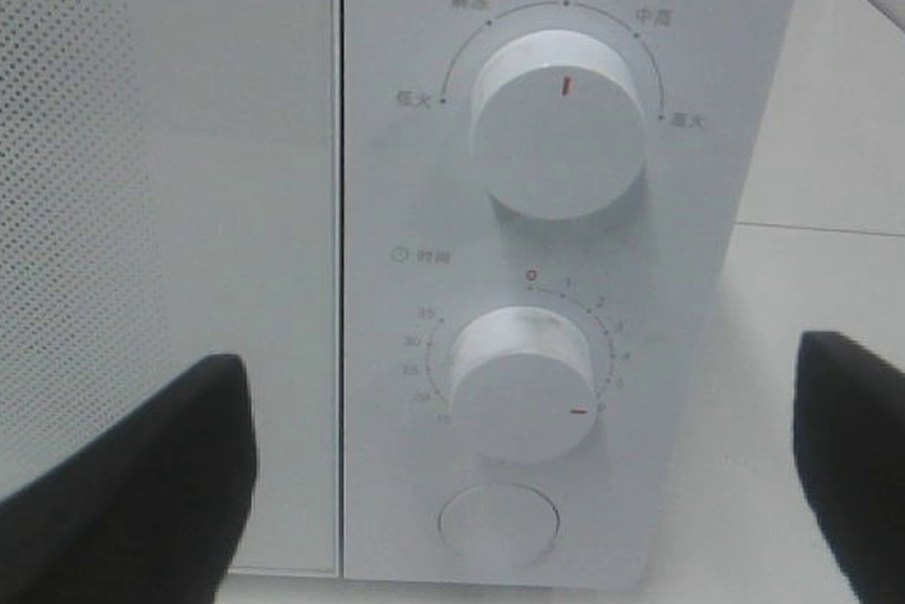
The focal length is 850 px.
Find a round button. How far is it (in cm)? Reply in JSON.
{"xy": [500, 522], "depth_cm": 25.5}
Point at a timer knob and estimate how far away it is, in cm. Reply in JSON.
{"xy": [519, 382], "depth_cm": 20.6}
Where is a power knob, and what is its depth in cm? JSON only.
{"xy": [565, 125], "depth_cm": 17.3}
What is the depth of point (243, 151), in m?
0.194
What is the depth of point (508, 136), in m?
0.174
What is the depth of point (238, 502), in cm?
11.1
